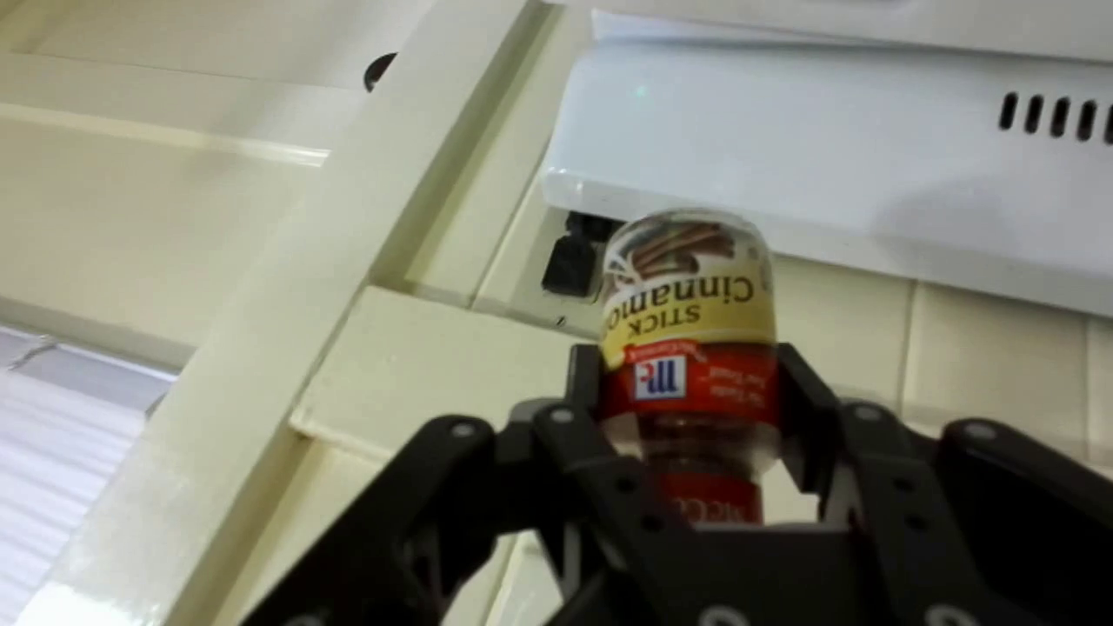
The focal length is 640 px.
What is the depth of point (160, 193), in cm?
74.8
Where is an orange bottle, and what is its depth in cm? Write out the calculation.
Position in the image: (696, 383)
Endpoints: (603, 366), (776, 366)
Size in pixels = 776 − 603 = 173 px
Physical size ≈ 3.9 cm
Depth = focal length × physical size / size in pixels = 640 × 3.9 / 173 = 14.4 cm
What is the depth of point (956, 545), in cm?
8.3
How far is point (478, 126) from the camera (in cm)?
48.9
